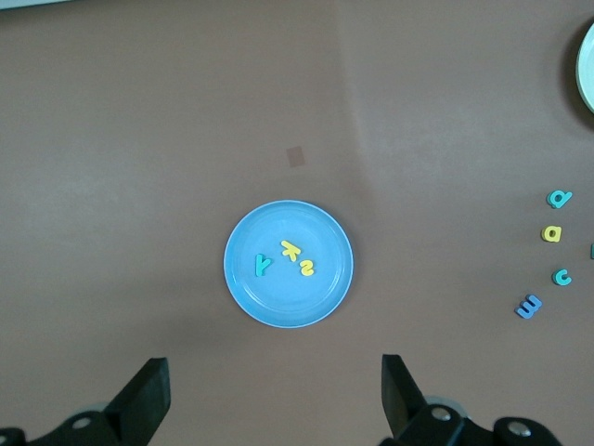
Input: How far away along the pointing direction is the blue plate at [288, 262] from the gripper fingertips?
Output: 16 inches
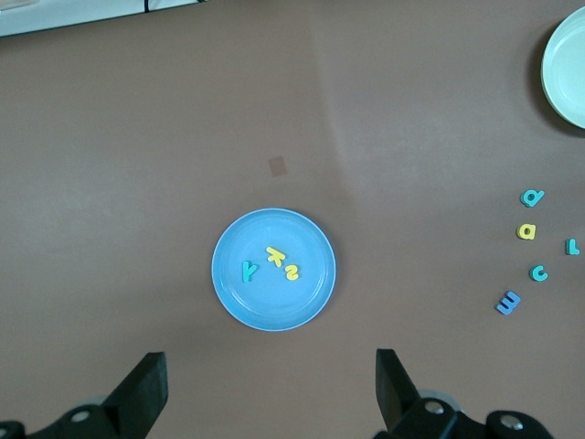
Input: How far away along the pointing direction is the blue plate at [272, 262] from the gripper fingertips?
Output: 16 inches
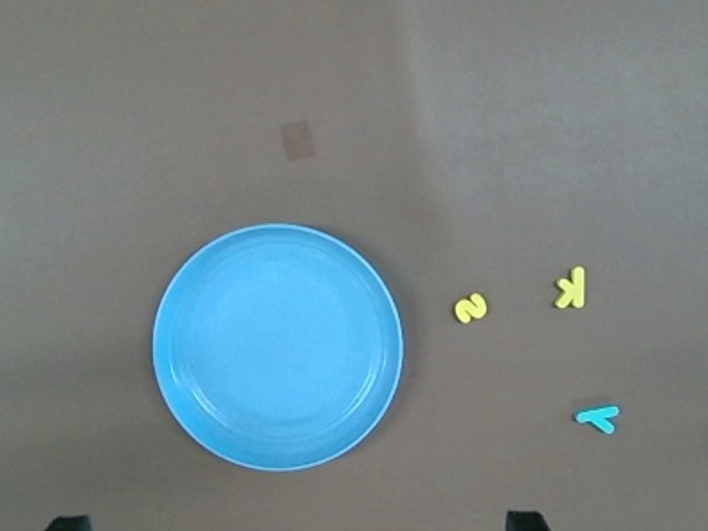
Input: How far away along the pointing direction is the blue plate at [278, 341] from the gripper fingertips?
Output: 16 inches
